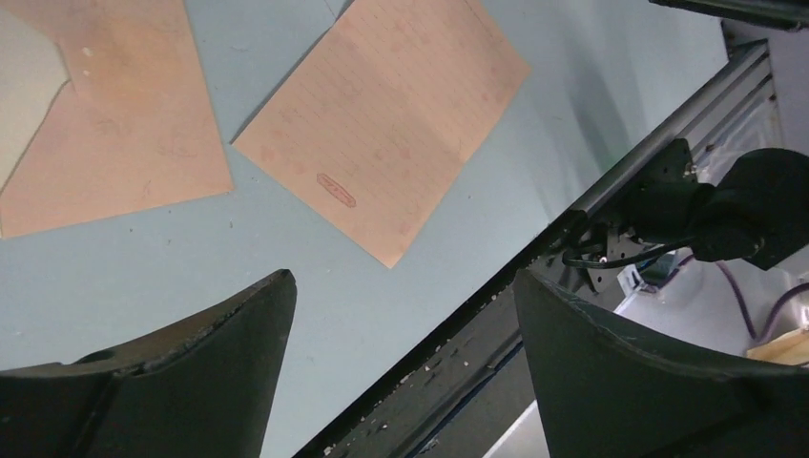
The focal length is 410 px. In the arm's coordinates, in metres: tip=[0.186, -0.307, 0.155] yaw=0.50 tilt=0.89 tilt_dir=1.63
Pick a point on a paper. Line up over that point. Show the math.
Paper: at (366, 133)
Going straight down, the gripper lands at: (304, 241)
Error right in the image ~ 0.045 m
Error up in the image ~ 0.074 m
Image right, in the arm's axes = (cos(yaw), sin(yaw)) = (cos(0.50), sin(0.50)) = (0.878, 0.479)
Image up, in the arm's axes = (-sin(yaw), cos(yaw)) = (-0.479, 0.878)
Move = error right * image right + error up * image up = 0.045 * (0.878, 0.479) + 0.074 * (-0.479, 0.878) = (0.004, 0.087) m
Target = tip + move = (0.186, -0.307) + (0.004, 0.087) = (0.190, -0.220) m
Length of the move = sqrt(0.004**2 + 0.087**2) = 0.087 m
Lined up before moving (within 0.02 m)? 0.087 >= 0.02, so no
